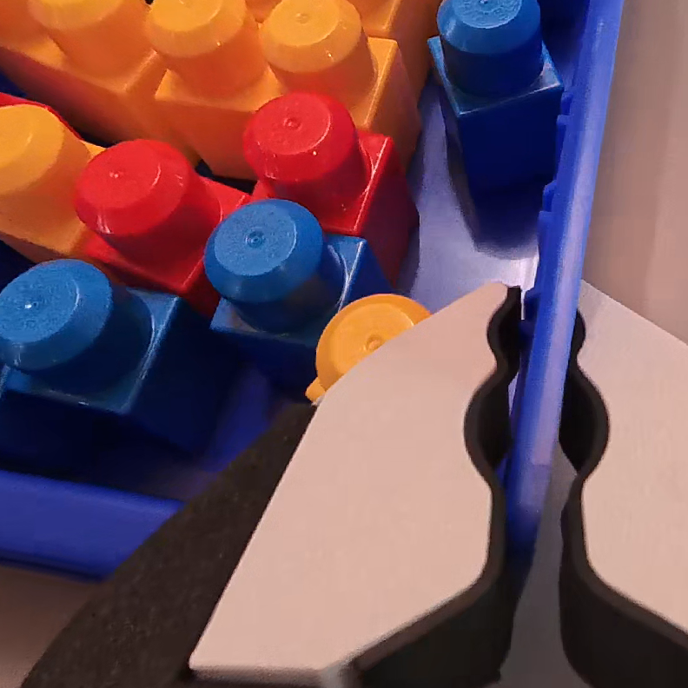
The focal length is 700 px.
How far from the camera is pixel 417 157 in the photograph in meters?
0.228

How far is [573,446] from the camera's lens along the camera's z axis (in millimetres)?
102

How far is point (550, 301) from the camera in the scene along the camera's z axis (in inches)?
4.20

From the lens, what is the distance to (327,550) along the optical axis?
0.078 meters

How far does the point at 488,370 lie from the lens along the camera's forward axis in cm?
10.0

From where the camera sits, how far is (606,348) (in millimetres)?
100

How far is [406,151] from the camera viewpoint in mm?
219

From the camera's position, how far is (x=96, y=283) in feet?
0.569
